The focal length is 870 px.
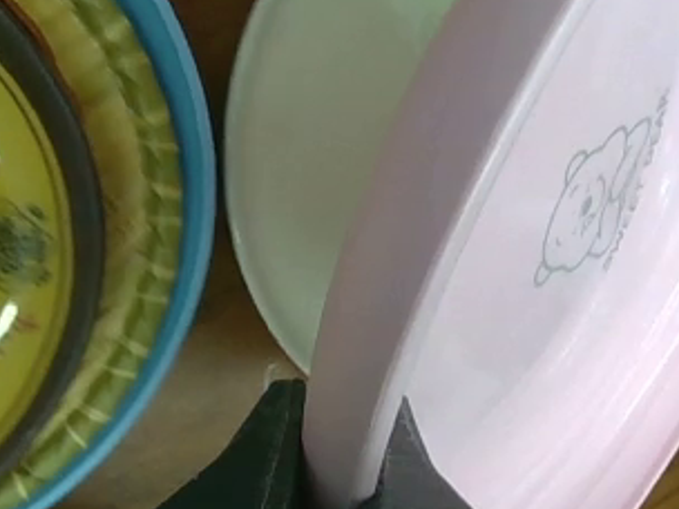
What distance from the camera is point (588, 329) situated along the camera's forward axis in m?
0.20

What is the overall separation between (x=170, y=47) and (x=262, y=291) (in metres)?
0.08

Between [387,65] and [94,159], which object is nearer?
[94,159]

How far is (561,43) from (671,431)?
0.18m

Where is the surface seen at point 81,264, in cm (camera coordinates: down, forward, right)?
(0.2, 21.6, -6.3)

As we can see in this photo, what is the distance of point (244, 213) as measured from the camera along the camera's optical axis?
0.26 metres

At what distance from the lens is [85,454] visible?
0.785ft

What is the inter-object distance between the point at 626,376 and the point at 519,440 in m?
0.04

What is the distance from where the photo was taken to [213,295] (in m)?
0.28

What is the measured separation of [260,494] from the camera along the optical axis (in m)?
0.10

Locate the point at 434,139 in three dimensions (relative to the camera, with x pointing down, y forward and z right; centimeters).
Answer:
(-1.2, 9.3, 1.0)

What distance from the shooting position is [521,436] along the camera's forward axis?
0.637ft

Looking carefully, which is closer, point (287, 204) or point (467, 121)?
point (467, 121)

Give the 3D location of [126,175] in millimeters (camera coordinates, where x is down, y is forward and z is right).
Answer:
(-21, 231, -55)

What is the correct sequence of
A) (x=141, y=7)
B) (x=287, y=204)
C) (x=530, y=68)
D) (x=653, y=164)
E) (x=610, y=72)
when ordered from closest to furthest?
(x=530, y=68)
(x=610, y=72)
(x=653, y=164)
(x=141, y=7)
(x=287, y=204)

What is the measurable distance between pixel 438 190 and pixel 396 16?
205mm

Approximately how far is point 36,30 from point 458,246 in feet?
0.48

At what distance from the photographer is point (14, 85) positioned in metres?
0.20

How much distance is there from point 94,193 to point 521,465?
0.389 ft

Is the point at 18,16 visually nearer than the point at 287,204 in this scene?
Yes

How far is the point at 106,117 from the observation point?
0.23m

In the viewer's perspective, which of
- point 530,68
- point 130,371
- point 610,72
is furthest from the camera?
point 130,371

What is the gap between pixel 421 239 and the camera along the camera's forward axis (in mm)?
91
